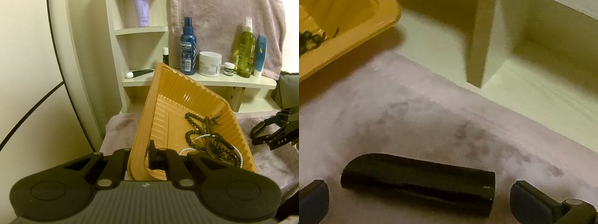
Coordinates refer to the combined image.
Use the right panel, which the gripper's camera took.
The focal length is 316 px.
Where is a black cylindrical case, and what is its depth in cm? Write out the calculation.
Position in the image: (418, 188)
Endpoints: (344, 168), (494, 195)
Apparent size = sqrt((494 - 344)**2 + (195 - 168)**2) = 152 px
Real size ~ 7.7 cm
Distance = focal length * real size / apparent size = 316 * 7.7 / 152 = 16.0 cm
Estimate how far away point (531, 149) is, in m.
0.183
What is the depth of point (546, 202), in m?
0.097
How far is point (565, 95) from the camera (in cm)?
22.3
